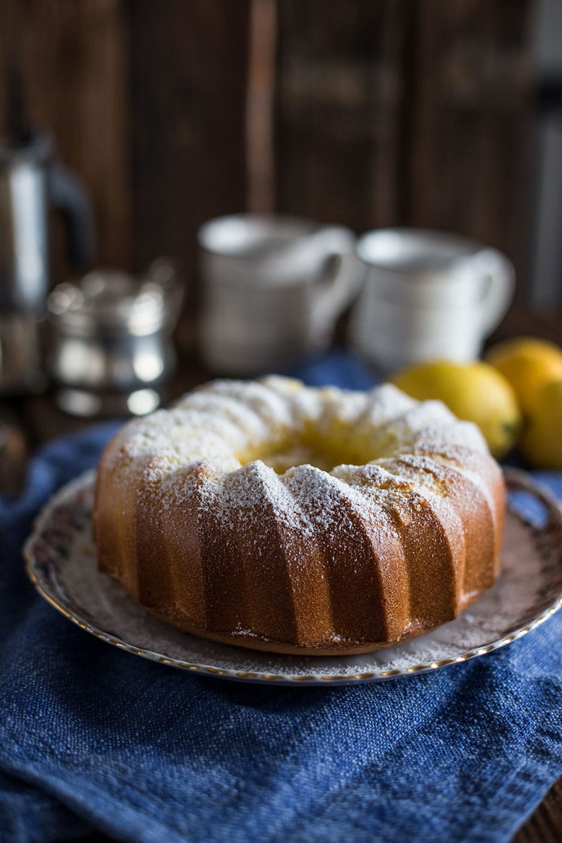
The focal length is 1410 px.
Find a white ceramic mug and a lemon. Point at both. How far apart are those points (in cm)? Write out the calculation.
White ceramic mug: pixel (427, 298), depth ≈ 99.4 cm
Lemon: pixel (468, 397), depth ≈ 88.1 cm
Offset in the image plane ≈ 7.3 cm
Depth offset = 99.4 - 88.1 = 11.3 cm
Distance = √(offset in the image plane² + depth offset²) = √(7.3² + 11.3²) = 13.5 cm
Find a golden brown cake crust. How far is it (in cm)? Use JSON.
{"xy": [300, 516], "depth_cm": 68.6}
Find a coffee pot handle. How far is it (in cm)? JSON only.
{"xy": [74, 213], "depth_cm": 106.4}
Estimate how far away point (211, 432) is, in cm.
75.1
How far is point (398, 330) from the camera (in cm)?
100.9
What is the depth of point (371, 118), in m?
1.382
